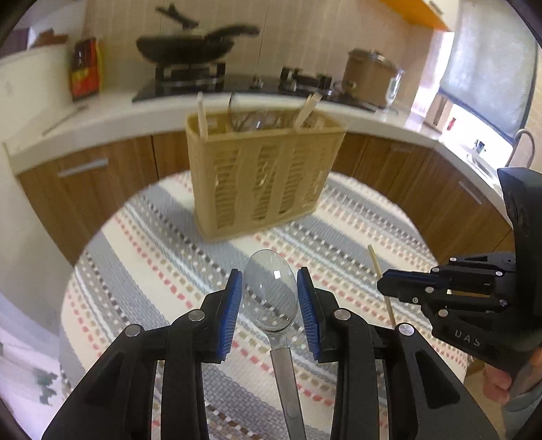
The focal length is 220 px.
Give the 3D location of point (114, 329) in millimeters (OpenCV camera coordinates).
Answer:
(-170, 118, 164)

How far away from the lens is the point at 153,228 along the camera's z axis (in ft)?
0.874

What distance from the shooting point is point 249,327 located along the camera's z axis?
20.2cm

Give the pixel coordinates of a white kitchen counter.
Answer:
[96, 116]

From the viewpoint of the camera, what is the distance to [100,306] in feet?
0.577

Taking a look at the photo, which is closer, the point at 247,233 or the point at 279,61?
the point at 247,233

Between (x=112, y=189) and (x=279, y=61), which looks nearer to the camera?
(x=112, y=189)

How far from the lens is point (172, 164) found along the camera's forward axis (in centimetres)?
43.1

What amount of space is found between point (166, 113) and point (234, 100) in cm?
14.3

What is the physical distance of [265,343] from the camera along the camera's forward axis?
0.632 feet

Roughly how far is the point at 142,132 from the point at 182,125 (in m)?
0.080

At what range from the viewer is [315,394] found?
6.19 inches

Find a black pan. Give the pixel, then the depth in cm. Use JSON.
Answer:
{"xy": [187, 47], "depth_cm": 38.2}

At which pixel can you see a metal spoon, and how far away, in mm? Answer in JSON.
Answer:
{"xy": [269, 295], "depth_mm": 122}

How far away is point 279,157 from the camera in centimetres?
21.6

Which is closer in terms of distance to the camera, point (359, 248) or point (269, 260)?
point (269, 260)

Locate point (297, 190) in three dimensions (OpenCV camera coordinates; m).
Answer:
(0.034, -0.038, 0.276)

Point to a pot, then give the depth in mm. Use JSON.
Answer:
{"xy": [372, 79], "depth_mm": 694}

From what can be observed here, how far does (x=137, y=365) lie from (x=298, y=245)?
251 mm

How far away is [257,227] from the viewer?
0.287m

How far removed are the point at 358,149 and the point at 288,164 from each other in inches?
18.82

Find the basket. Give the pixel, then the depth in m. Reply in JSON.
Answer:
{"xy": [263, 179], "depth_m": 0.230}
